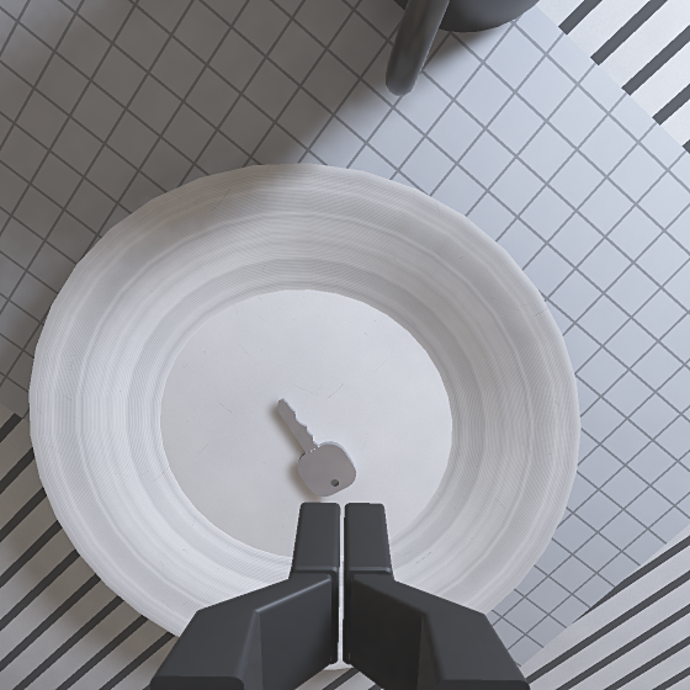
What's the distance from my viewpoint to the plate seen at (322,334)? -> about 23.4 cm
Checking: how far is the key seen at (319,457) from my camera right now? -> about 24.7 cm
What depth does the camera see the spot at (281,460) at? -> about 25.2 cm
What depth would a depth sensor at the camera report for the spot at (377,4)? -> about 20.1 cm
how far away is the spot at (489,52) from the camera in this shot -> about 20.4 cm
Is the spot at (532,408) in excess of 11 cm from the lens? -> yes
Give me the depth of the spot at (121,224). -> about 20.5 cm
